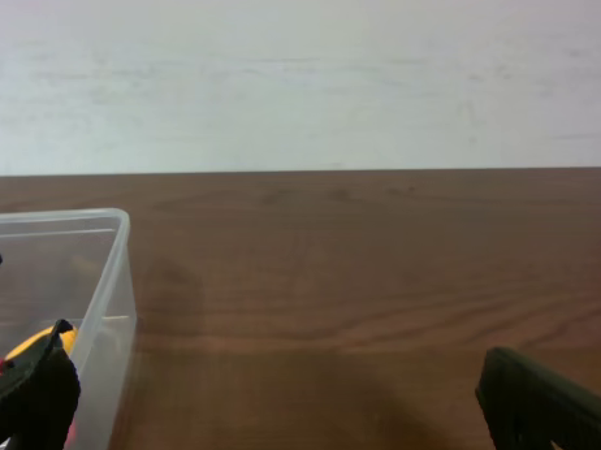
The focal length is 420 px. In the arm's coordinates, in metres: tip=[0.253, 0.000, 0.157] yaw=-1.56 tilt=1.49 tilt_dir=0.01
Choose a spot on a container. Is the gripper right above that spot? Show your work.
Container: pixel (63, 275)
Where the gripper would land: below the image
Gap right in the image ~ -0.173 m
Gap up in the image ~ 0.207 m
Image right, in the arm's axes = (cos(yaw), sin(yaw)) = (cos(-1.56), sin(-1.56)) = (0.011, -1.000)
Image up, in the arm's axes = (-sin(yaw), cos(yaw)) = (1.000, 0.011)
Move = gap right * image right + gap up * image up = -0.173 * (0.011, -1.000) + 0.207 * (1.000, 0.011) = (0.205, 0.175) m
New position = tip + move = (0.253, 0.000) + (0.205, 0.175) = (0.458, 0.175) m
Distance to move = sqrt(0.205**2 + 0.175**2) = 0.270 m
Lined up (within 0.02 m)? 0.270 >= 0.02, so no
